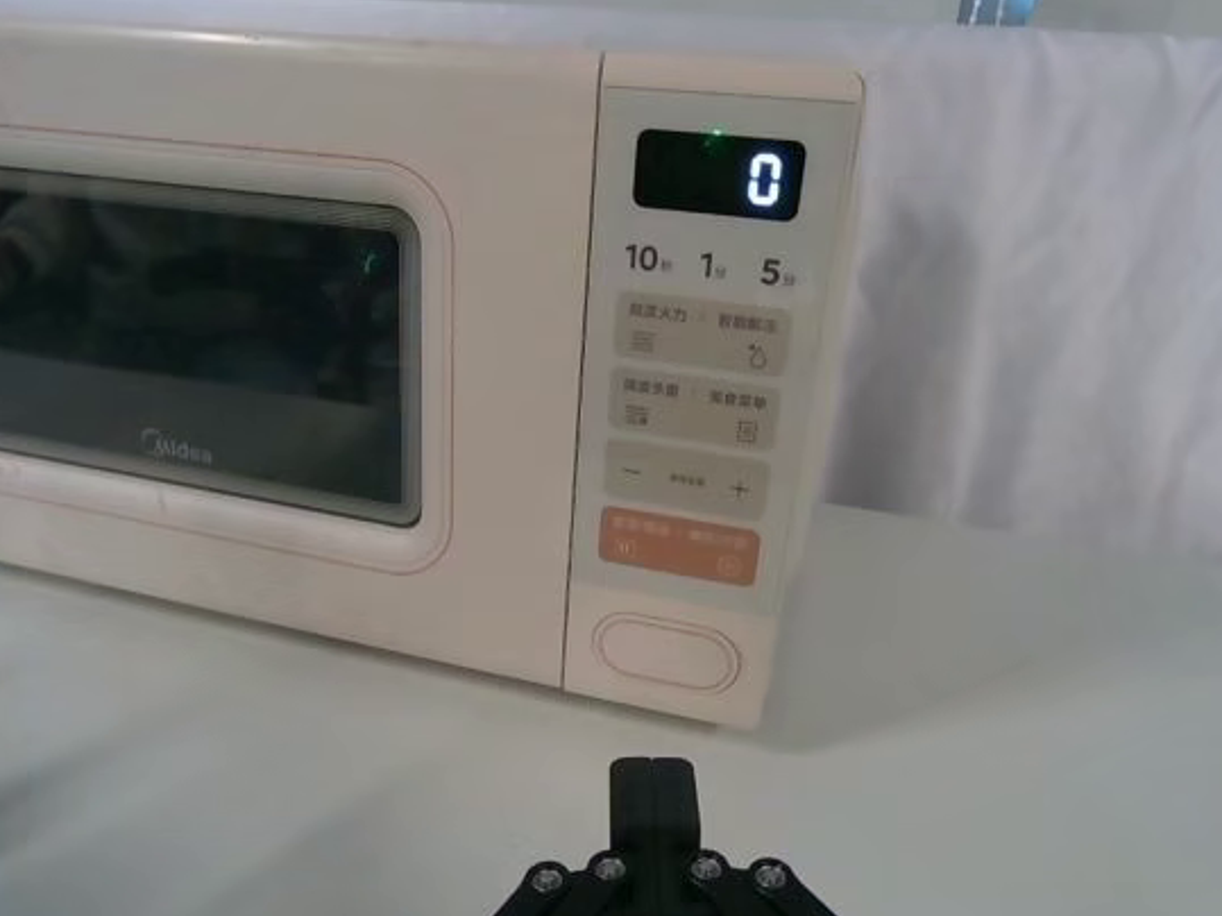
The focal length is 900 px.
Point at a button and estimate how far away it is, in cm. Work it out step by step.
Position in the image: (667, 647)
Opposite edges: (595, 636), (739, 669)
Apparent size = √((739 − 595)² + (669 − 636)²) = 148 px
True size ≈ 5.7 cm
Distance from the camera = focal length × true size / apparent size = 900 × 5.7 / 148 = 34.7 cm
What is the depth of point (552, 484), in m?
0.333
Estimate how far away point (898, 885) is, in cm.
30.4
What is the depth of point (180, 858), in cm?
29.0
